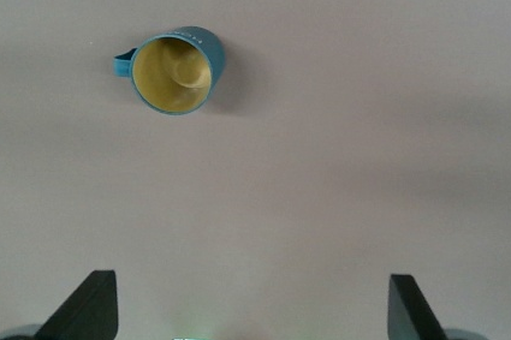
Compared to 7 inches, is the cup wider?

No

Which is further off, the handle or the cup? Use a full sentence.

Measured from the camera, the farther of the handle and the cup is the cup.

